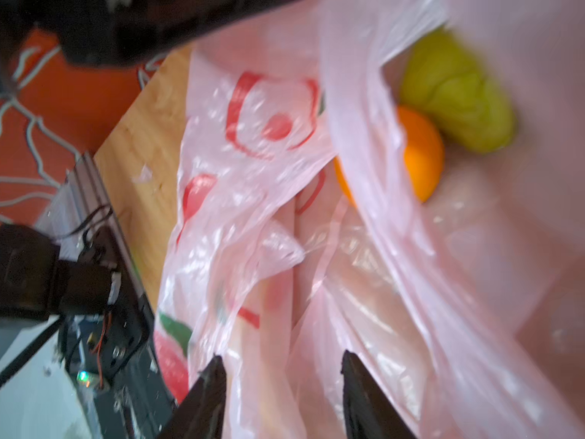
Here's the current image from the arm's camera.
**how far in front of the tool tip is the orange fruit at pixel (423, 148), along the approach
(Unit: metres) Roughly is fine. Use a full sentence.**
The fingertips would come level with the orange fruit at pixel (423, 148) after a forward move of 0.11 metres.

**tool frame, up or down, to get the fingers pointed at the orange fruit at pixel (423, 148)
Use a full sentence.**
To aim directly at the orange fruit at pixel (423, 148), the end effector must shift, in its own frame, up.

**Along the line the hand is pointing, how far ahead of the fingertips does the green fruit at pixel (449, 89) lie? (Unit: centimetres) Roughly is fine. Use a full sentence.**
Ignoring sideways offset, the green fruit at pixel (449, 89) is ahead of the fingertips along the gripper's axis by 12 centimetres.

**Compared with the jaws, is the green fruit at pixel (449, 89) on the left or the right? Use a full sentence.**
The side of the gripper that the green fruit at pixel (449, 89) is on is the right.

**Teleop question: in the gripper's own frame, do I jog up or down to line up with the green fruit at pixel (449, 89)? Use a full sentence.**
In the tool frame, pointing straight at the green fruit at pixel (449, 89) requires the gripper to move up.

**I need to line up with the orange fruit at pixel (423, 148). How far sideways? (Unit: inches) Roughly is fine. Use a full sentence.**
The lateral offset of the orange fruit at pixel (423, 148) from the gripper fingertips is 4 inches to the right.

